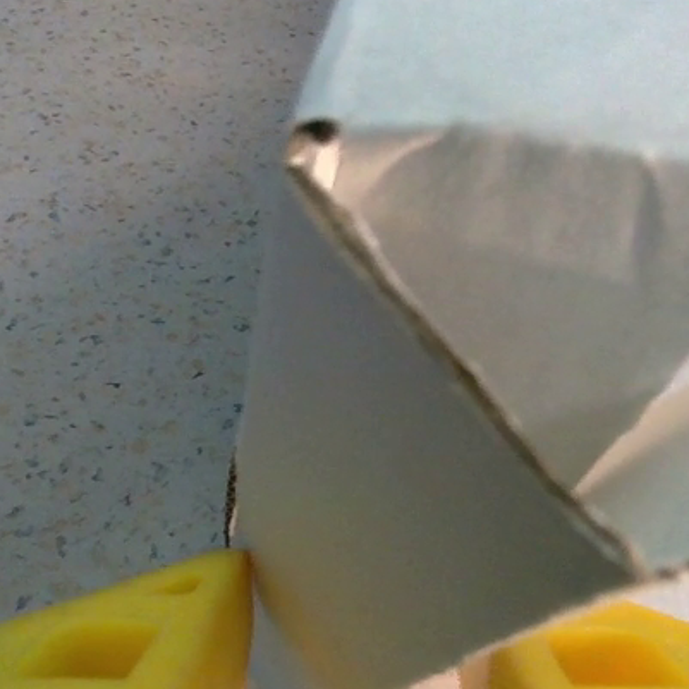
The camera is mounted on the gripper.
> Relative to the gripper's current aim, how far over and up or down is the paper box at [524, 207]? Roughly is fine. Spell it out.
Right: one centimetre and up: six centimetres
